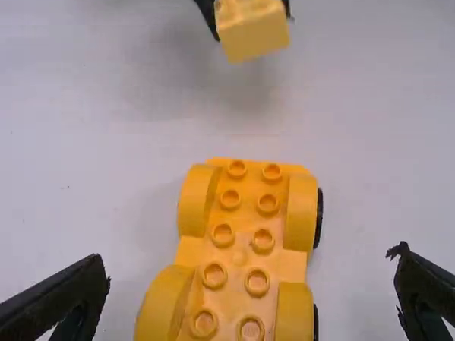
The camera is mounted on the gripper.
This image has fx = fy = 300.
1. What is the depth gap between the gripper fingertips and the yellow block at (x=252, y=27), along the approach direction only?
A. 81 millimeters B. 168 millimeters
A. 81 millimeters
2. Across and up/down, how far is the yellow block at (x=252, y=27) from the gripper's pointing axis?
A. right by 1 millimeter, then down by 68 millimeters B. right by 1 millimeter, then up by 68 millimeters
B. right by 1 millimeter, then up by 68 millimeters
